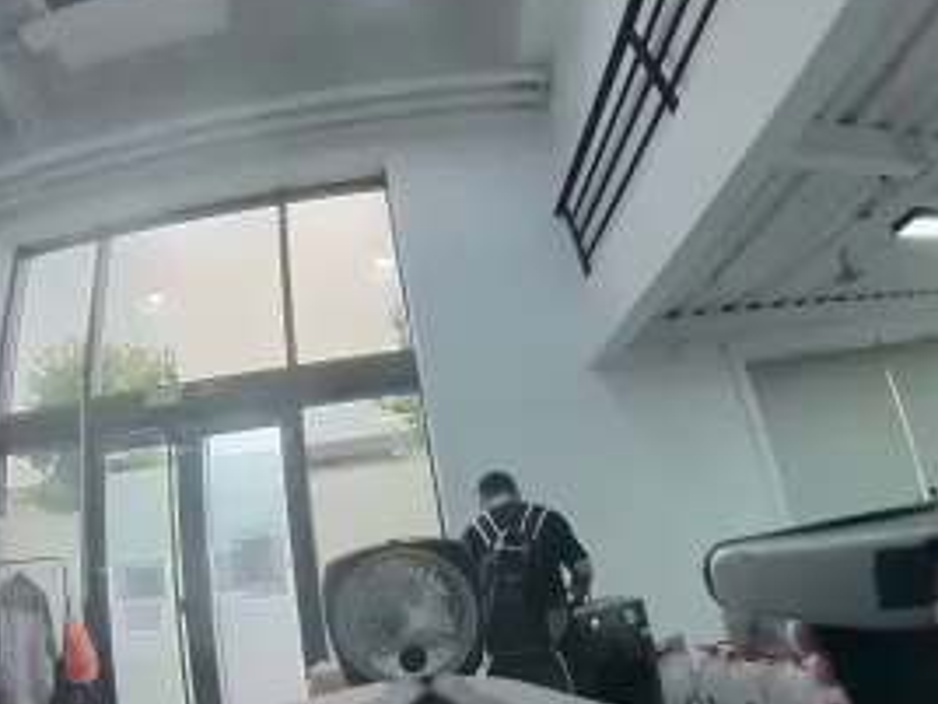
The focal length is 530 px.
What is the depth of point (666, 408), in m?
3.427
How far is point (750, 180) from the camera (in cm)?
181.0
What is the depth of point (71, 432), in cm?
361.3
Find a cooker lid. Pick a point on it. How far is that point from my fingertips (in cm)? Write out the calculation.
Where the fingertips would meet: at (455, 648), depth ≈ 11.0 cm
Cooker lid: at (407, 611), depth ≈ 83.7 cm
Forward = object depth − fingertip depth = 83.7 − 11.0 = 72.7 cm
Right of the fingertips ≈ -2.7 cm
Down from the fingertips ≈ 28.5 cm
Straight-line distance = √(forward² + right² + down²) = √(72.7² + (-2.7)² + 28.5²) = 78.1 cm
